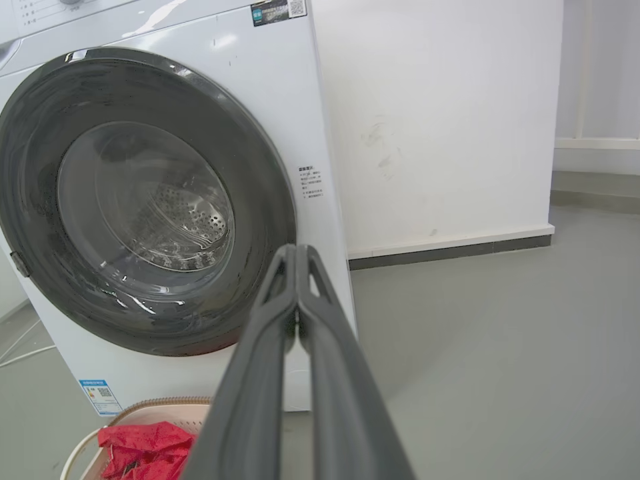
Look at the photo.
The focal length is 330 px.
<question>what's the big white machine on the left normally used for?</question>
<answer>it's a washing machine, used for washing clothes and other laundry.</answer>
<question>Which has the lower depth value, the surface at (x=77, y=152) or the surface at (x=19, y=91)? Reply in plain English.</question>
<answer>Looking at the surface at (x=77, y=152) and the surface at (x=19, y=91), the camera sits closer to the surface at (x=19, y=91).</answer>
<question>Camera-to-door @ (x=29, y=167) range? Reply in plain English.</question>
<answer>As far as I can tell, the door @ (x=29, y=167) is 44.9 cm from the camera.</answer>
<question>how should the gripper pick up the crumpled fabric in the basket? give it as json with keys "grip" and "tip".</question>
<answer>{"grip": "pinch a raised fold of the cloth", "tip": "lift slowly so it doesn't snag on the basket rim"}</answer>
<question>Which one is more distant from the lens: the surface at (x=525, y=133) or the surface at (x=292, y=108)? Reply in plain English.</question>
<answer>Between the surface at (x=525, y=133) and the surface at (x=292, y=108), the greater distance from the camera belongs to the surface at (x=525, y=133).</answer>
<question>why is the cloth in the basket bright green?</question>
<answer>it isn't green, it's red.</answer>
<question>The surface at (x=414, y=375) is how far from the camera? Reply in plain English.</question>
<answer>The distance between the camera and the surface at (x=414, y=375) comes out to 75.5 cm.</answer>
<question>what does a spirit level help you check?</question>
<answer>it shows whether a surface is perfectly horizontal or vertical.</answer>
